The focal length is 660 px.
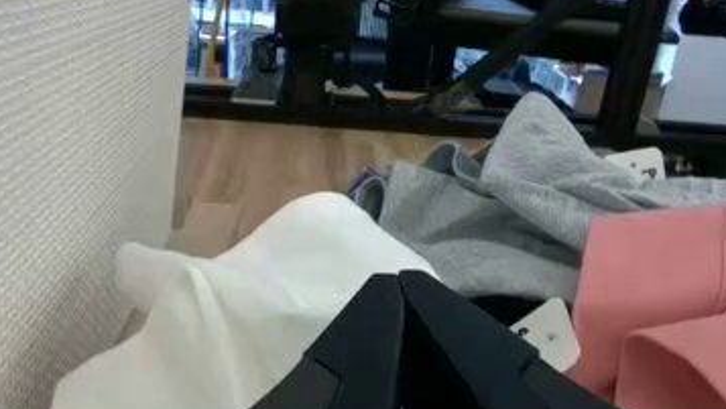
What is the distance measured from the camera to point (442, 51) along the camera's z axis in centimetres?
103.2

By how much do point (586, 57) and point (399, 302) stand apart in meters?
0.945

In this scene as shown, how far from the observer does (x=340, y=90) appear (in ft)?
2.586

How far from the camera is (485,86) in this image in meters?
0.838

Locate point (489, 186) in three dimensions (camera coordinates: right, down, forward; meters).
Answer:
(0.065, -0.010, 0.346)

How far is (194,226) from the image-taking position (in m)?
0.501

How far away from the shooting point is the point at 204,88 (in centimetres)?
79.2

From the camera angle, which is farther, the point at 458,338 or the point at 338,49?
the point at 338,49

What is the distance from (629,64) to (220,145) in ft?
1.437

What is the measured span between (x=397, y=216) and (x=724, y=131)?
56.7cm

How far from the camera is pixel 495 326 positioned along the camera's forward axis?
8.2 cm

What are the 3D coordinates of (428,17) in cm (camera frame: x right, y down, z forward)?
(9.9, -29.1, 102.5)

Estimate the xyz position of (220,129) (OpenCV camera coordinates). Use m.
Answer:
(-0.158, -0.083, 0.720)

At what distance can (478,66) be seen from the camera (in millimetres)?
782

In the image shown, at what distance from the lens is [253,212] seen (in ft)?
1.740

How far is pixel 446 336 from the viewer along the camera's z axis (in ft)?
0.257

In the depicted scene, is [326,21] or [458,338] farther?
[326,21]

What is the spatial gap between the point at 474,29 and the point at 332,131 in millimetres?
364

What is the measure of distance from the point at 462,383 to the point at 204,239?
43.6cm
